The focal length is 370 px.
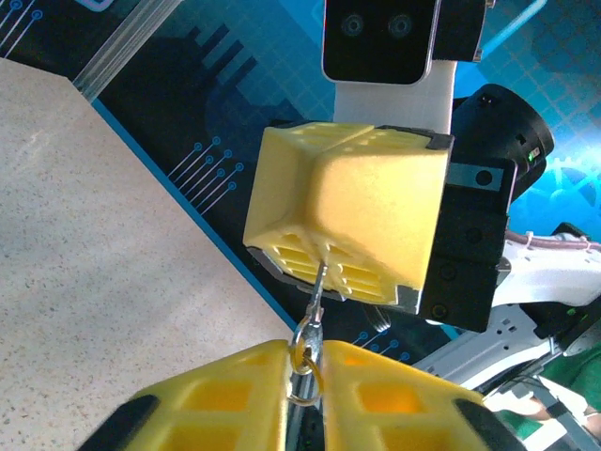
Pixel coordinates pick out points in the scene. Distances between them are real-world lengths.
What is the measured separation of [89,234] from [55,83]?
38.6 centimetres

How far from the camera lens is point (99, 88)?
2.533 ft

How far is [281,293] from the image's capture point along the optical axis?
80.6cm

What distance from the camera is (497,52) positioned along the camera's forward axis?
65.8 centimetres

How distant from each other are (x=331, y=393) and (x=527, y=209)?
766 millimetres

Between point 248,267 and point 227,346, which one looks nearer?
point 227,346

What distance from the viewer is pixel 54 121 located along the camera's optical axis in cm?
58.0

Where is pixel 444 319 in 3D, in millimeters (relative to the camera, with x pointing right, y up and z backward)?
(56, -37, -141)

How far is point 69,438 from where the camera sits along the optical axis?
0.287m

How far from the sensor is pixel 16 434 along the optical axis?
10.30 inches

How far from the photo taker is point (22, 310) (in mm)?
326

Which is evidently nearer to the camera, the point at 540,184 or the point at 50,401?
the point at 50,401

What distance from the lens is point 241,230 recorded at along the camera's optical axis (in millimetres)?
796

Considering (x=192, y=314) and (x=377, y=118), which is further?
(x=192, y=314)

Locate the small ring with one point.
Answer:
(303, 365)

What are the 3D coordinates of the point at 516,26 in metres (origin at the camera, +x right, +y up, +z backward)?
(0.388, 0.355, -0.647)

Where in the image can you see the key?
(319, 293)

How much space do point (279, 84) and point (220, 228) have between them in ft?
1.078

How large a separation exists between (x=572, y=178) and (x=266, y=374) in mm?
804
